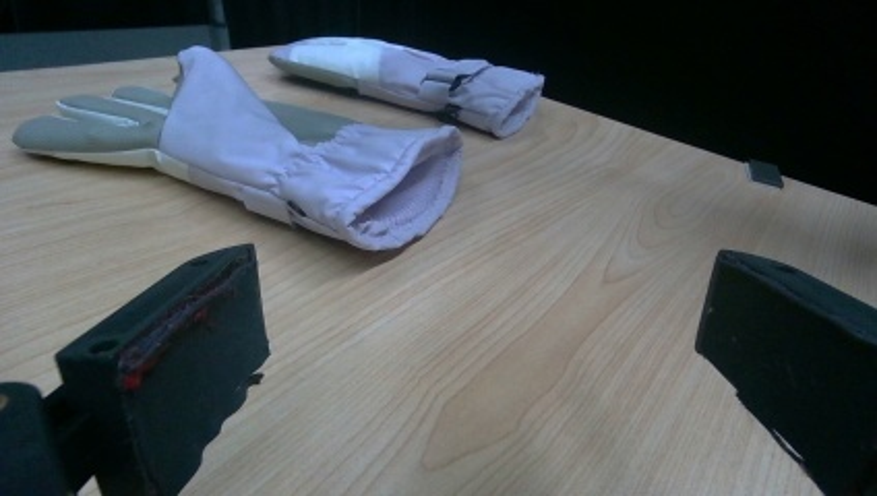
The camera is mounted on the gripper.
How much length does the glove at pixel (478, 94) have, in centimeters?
23.0 centimeters.
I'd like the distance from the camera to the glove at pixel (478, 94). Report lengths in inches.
13.7 inches.
